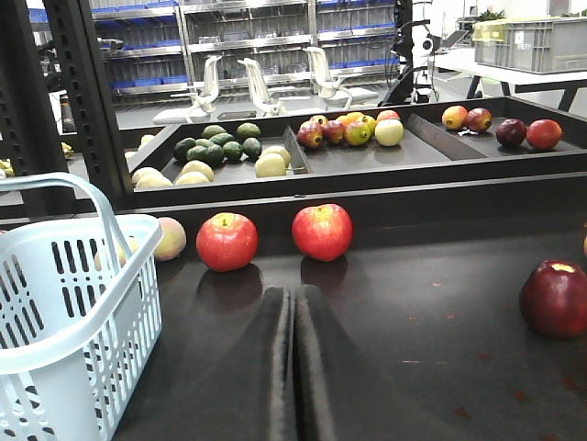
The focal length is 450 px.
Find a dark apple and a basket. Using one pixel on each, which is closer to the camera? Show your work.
Dark apple: pixel (553, 296), depth ≈ 49.2 cm
Basket: pixel (70, 356), depth ≈ 35.7 cm
Compare the depths: 35.7 < 49.2
Closer to the camera: basket
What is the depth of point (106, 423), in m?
0.414
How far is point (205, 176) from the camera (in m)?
1.008
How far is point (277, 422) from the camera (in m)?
0.064
